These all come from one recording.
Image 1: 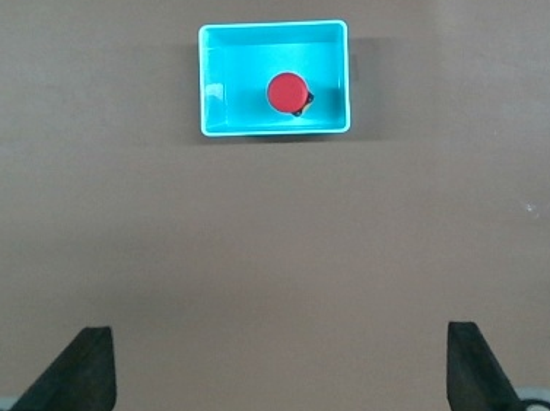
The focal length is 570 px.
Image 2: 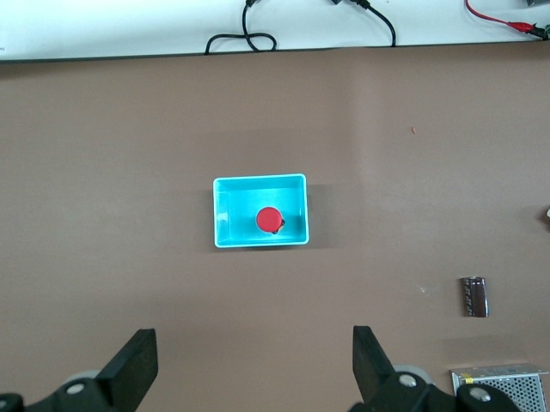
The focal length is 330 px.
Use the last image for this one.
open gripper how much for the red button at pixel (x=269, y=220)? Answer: 0.040 m
